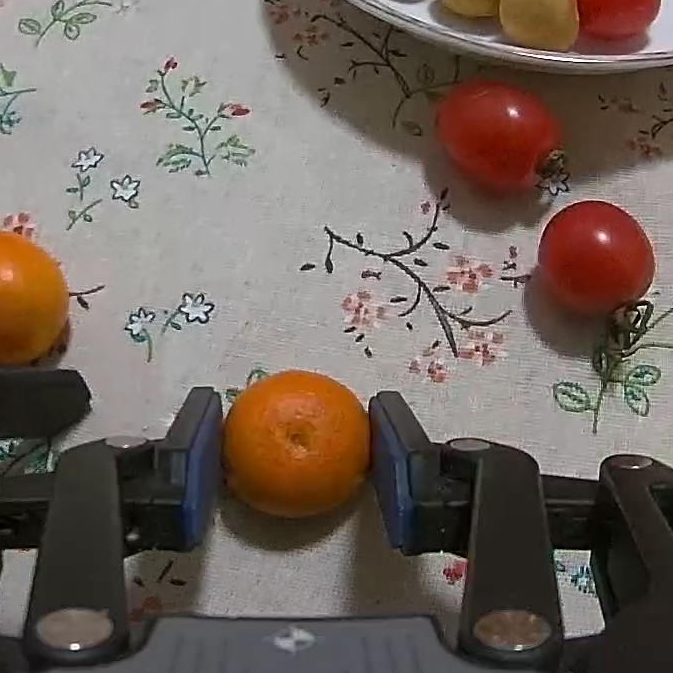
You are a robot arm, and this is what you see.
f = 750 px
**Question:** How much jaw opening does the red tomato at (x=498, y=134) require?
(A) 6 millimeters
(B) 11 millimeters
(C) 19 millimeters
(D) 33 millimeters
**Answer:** (D) 33 millimeters

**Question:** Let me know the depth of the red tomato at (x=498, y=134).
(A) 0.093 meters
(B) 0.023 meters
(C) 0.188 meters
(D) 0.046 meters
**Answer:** (C) 0.188 meters

